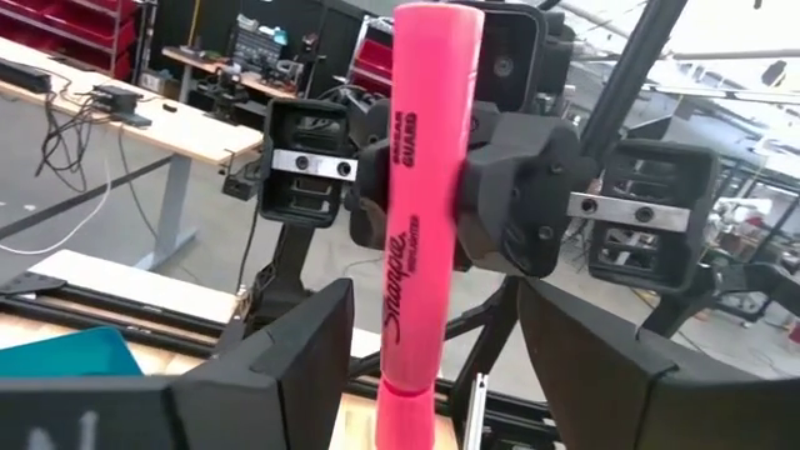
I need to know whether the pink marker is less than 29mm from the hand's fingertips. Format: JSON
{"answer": false}
